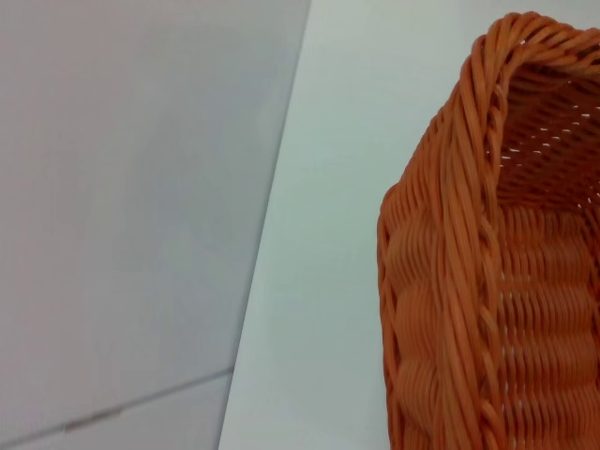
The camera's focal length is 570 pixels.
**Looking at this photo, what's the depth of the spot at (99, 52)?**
34.0 centimetres or so.

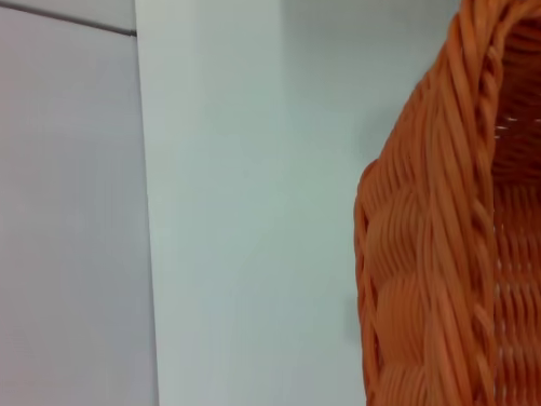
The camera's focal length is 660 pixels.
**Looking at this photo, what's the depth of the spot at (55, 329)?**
41.8 centimetres or so.

